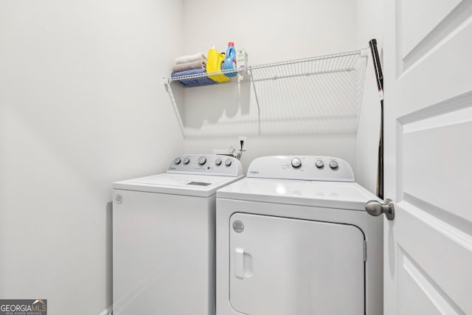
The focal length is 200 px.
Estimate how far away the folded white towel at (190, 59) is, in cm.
179.3
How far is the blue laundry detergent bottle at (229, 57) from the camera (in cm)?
171.2
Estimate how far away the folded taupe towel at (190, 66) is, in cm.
177.1
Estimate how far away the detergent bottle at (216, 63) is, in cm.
173.2
